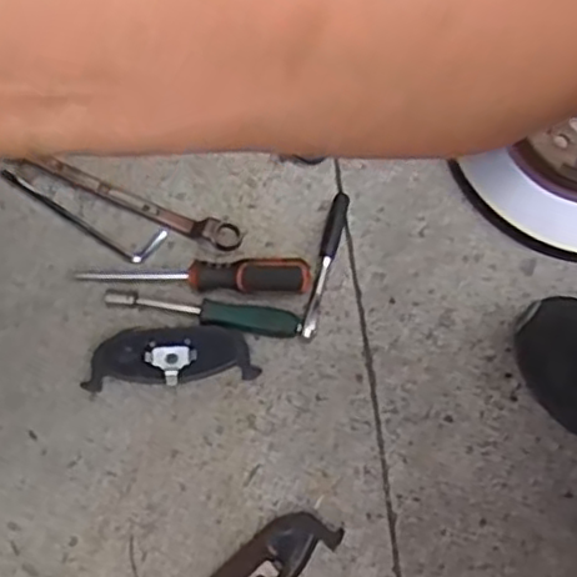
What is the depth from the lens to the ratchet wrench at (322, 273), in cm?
68.9
